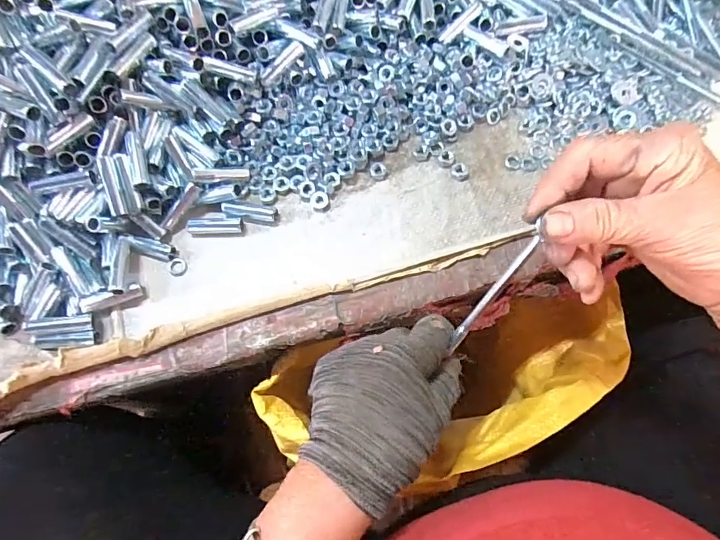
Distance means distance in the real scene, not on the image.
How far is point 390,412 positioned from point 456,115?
251mm

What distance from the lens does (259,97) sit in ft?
1.167

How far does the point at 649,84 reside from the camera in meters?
0.374

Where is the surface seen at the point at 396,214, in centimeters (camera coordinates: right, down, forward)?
(2.9, -4.4, 34.8)

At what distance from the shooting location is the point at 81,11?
0.329 metres

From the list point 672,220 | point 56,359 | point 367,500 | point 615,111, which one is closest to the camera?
point 672,220

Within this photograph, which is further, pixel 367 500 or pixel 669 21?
pixel 669 21

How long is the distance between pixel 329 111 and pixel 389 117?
5.0 centimetres

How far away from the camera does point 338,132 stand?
361 millimetres

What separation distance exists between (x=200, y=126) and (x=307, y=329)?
180 mm

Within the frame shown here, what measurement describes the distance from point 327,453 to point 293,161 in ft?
0.727

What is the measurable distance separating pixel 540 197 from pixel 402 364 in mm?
124

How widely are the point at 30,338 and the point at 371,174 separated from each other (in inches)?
11.06

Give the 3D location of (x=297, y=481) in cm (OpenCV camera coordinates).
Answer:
(-3.8, 12.8, 26.6)

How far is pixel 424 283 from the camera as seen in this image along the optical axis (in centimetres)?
33.7

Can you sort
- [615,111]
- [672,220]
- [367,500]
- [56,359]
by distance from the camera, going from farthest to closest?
[615,111]
[56,359]
[367,500]
[672,220]

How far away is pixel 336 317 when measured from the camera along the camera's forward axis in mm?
327

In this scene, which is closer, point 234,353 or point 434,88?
point 234,353

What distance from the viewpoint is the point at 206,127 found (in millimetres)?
347

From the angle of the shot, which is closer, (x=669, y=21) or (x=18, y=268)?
(x=18, y=268)

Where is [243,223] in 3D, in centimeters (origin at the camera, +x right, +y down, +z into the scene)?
(-9.2, -3.7, 34.8)

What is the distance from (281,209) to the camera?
356 millimetres

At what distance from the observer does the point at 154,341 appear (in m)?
0.317
